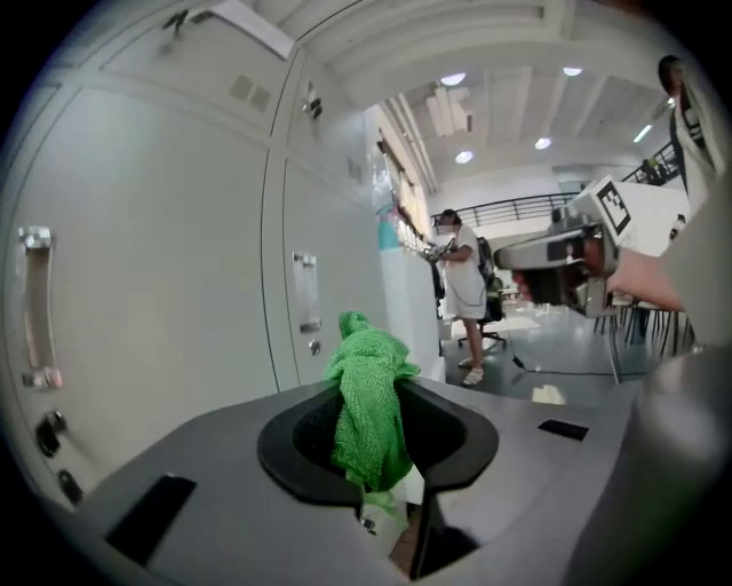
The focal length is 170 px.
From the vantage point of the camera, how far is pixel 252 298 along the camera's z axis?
0.554 ft

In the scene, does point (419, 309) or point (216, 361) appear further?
point (419, 309)

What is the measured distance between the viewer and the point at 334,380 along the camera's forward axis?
0.10m

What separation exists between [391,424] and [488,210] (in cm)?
726.7

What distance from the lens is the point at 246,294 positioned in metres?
0.16

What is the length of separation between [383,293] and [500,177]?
23.968ft

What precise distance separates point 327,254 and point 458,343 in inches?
105.16

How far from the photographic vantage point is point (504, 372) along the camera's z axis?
1394 mm

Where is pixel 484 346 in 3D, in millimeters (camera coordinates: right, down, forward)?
(1643, 758, 2146)

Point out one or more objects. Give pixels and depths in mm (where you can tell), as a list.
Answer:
- green cloth (368, 403): 85 mm
- person (462, 282): 1533 mm
- grey locker door (173, 299)

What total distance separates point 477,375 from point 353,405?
1.81 metres

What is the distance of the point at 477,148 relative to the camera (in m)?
3.93

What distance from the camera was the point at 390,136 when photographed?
3.39 metres

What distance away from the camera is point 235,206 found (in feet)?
0.50

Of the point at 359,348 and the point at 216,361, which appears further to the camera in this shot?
the point at 216,361

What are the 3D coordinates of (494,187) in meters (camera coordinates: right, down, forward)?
(4.388, -3.706, 4.703)

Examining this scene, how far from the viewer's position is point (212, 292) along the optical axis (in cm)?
13.2

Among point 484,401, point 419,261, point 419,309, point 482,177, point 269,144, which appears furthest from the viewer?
point 482,177
